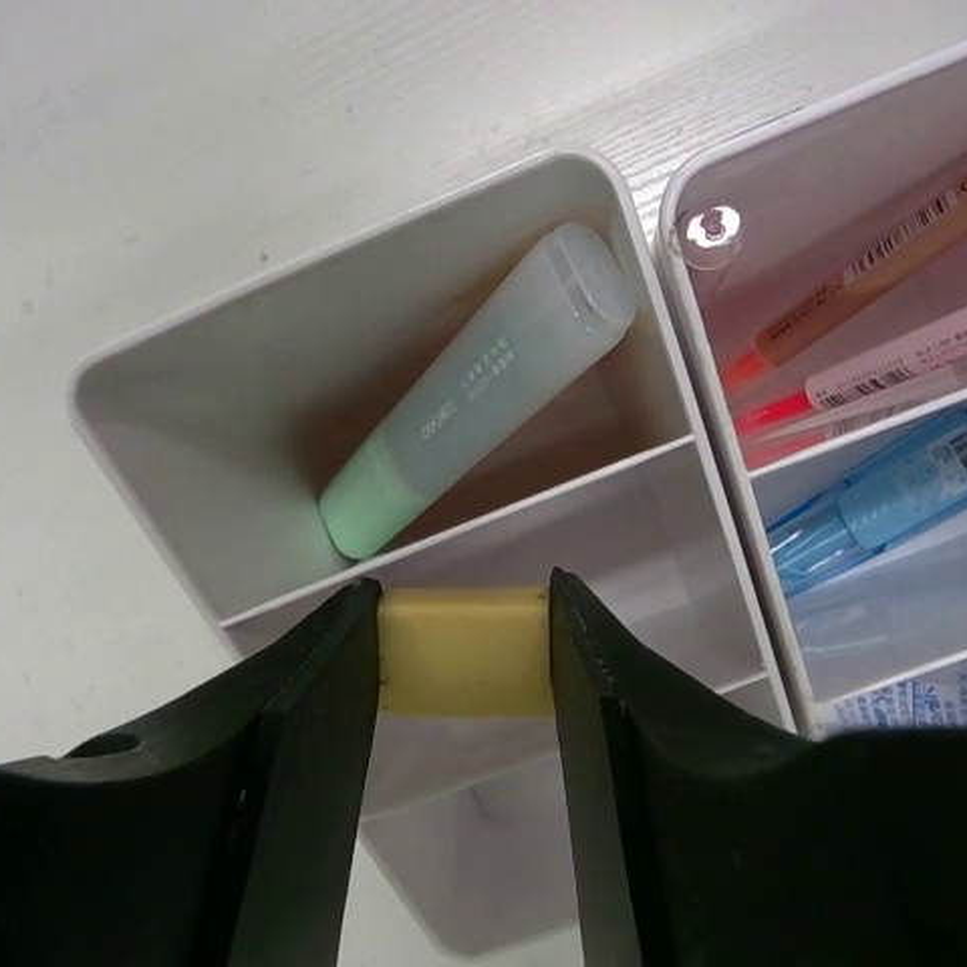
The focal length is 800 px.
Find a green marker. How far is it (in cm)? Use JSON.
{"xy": [470, 393], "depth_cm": 15.9}
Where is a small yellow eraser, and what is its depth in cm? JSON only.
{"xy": [466, 655], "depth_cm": 13.8}
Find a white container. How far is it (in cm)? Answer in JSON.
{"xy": [148, 446], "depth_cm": 14.3}
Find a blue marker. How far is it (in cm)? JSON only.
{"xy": [891, 494], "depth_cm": 22.4}
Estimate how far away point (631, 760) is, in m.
0.07
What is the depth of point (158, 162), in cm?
26.3
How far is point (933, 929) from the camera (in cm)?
2.9
